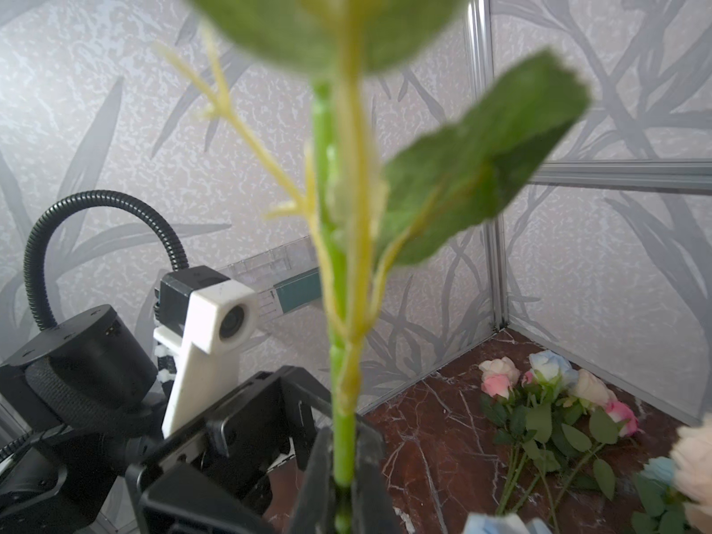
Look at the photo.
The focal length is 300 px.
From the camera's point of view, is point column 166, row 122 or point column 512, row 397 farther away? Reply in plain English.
That would be point column 512, row 397.
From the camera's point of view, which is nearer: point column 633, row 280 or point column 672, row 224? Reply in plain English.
Point column 672, row 224 is nearer the lens.
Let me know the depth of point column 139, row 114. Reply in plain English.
Depth: 439 millimetres.
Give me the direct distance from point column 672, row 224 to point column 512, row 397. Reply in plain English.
The distance is about 359 millimetres.
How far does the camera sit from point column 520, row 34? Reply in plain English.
The camera is 568 millimetres from point column 520, row 34.
